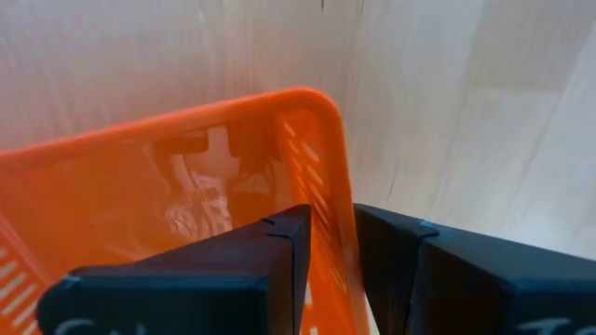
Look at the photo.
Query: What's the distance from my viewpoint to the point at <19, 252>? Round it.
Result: 5in
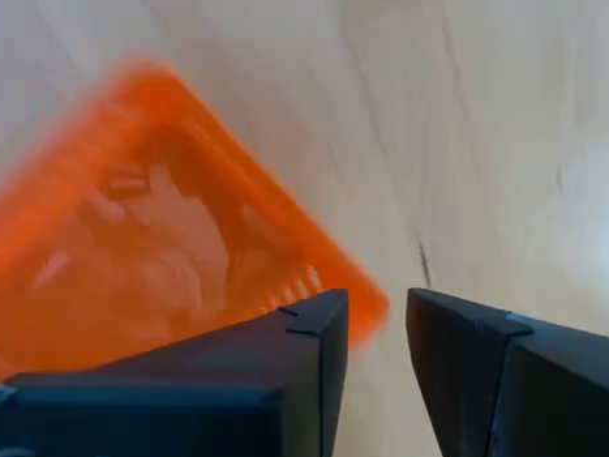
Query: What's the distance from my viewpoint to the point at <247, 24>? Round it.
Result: 7in
